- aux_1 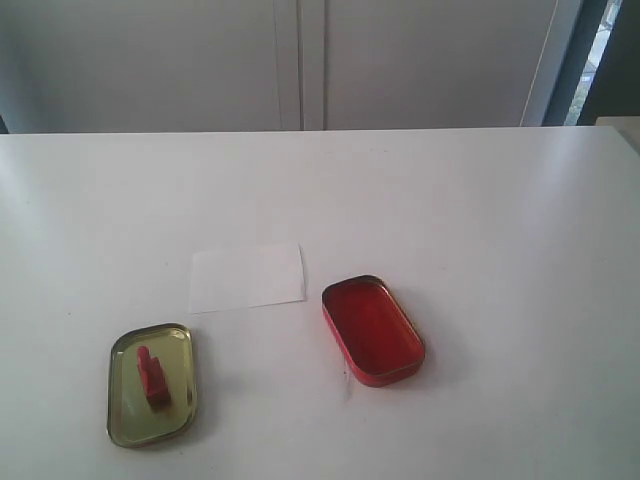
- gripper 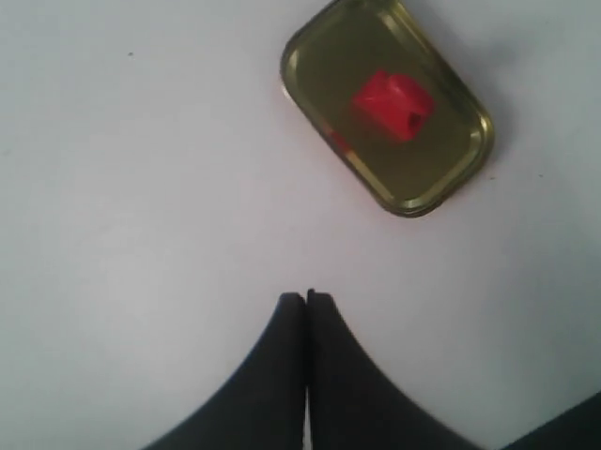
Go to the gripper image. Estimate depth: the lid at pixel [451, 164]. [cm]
29.1cm
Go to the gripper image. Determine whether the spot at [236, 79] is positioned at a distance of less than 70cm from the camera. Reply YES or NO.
YES
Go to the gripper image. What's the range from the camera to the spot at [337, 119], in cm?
28.5cm
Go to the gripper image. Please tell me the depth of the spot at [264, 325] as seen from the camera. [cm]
28.5cm
